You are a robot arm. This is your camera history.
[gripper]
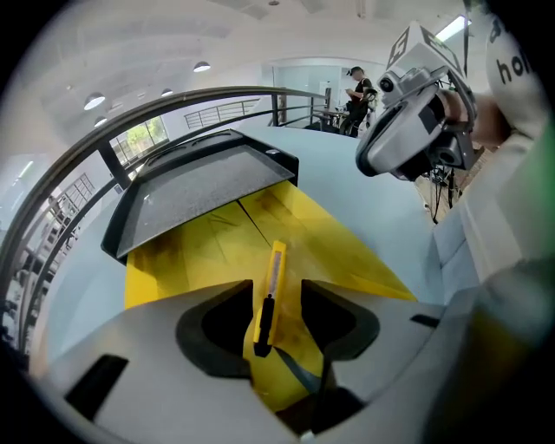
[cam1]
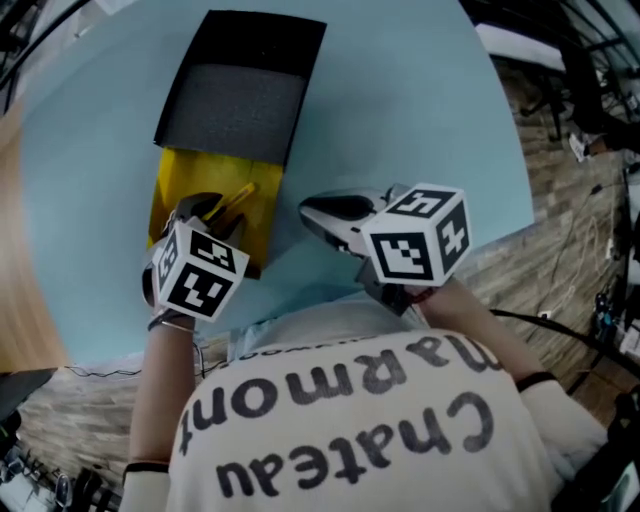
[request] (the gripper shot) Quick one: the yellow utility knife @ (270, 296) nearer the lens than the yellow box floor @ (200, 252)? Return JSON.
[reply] {"answer": true}
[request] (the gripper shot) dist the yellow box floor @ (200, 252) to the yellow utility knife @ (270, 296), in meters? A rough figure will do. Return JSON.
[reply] {"answer_m": 0.09}
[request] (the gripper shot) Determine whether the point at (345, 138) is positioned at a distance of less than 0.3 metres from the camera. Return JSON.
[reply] {"answer": false}
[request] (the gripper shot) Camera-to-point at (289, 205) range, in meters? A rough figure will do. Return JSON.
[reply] {"answer_m": 0.16}
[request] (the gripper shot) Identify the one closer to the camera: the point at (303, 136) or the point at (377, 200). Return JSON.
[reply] {"answer": "point at (377, 200)"}
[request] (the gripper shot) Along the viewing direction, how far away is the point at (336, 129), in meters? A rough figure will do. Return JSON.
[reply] {"answer_m": 1.45}
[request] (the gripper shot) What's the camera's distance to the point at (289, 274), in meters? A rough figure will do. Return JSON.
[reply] {"answer_m": 0.12}
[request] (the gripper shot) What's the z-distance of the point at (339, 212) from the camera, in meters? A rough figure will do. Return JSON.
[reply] {"answer_m": 0.18}
